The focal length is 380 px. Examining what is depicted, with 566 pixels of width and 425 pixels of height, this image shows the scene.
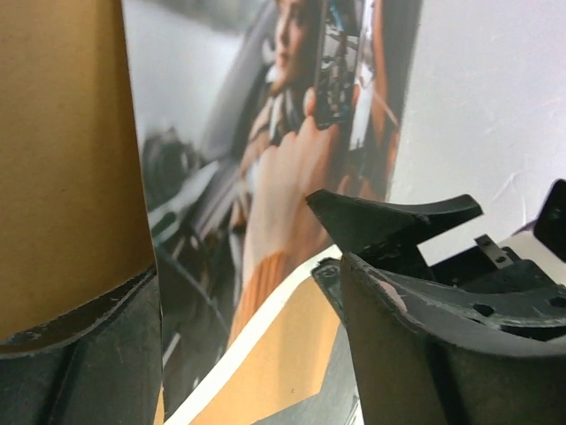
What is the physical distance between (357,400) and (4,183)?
2.327 feet

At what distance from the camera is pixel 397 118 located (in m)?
0.449

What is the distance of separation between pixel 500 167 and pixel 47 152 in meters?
0.521

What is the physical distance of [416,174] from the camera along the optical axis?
54.4 centimetres

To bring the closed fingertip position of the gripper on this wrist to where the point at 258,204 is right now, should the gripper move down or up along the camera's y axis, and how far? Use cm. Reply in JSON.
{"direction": "up", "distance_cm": 2.3}

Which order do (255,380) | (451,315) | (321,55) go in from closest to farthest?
1. (451,315)
2. (321,55)
3. (255,380)

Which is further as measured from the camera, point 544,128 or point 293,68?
point 544,128

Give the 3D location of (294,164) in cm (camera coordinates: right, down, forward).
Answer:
(0.7, -2.9, 23.0)

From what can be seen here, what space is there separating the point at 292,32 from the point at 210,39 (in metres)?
0.065

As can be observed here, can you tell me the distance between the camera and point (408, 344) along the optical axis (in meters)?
0.080

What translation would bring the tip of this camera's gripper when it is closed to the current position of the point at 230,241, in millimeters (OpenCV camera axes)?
(-16, -5, 36)

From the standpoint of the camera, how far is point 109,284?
13.0 centimetres

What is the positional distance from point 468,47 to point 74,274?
20.29 inches

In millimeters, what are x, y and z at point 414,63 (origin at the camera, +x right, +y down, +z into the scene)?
(171, -194, 507)

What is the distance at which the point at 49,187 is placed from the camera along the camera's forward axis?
0.340ft

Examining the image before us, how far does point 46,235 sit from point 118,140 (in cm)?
3.6

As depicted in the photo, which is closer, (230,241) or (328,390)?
(230,241)

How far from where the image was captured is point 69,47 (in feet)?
0.327

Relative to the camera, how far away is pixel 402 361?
0.274 feet

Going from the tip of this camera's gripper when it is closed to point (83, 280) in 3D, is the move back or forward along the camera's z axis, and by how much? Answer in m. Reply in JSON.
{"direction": "back", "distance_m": 0.029}

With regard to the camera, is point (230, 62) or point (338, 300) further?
point (338, 300)

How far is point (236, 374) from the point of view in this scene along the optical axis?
231 mm

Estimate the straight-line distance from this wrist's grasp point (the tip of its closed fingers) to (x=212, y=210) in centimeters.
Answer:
3.3

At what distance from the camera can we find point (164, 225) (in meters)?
0.140

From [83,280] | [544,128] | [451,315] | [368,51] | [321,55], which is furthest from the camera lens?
[544,128]

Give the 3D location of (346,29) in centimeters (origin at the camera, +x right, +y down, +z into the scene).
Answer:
(4.1, -11.9, 25.1)

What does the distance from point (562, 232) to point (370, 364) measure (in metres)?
0.190
